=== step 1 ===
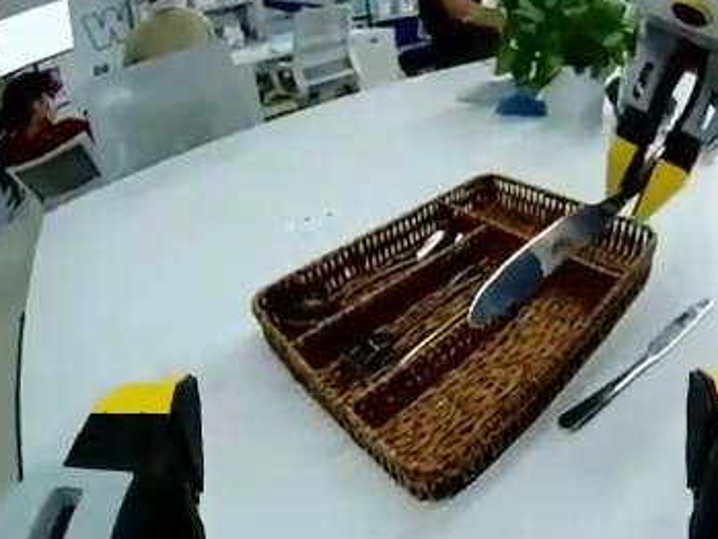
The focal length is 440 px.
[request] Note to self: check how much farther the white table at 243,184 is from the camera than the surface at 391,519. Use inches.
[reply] 20.4 in
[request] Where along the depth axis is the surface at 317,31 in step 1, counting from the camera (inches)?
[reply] 98.8 in
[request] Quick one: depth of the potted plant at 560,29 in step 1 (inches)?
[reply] 25.6 in
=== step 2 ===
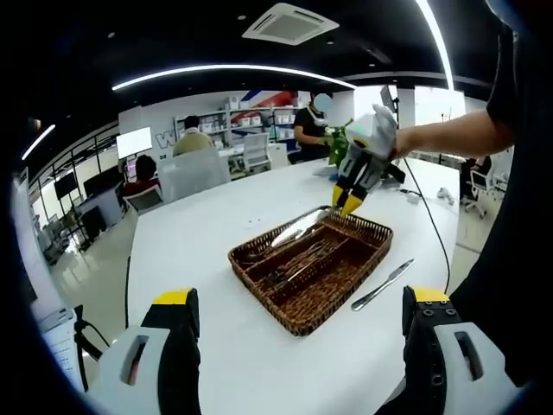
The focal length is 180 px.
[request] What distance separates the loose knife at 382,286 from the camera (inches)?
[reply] 13.2 in
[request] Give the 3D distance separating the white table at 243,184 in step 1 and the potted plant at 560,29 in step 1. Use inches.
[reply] 26.2 in
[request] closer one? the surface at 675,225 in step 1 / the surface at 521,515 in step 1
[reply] The surface at 521,515 in step 1
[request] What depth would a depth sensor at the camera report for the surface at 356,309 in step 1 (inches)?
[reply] 15.6 in
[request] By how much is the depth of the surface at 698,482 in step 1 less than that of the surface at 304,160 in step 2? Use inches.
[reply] 66.4 in
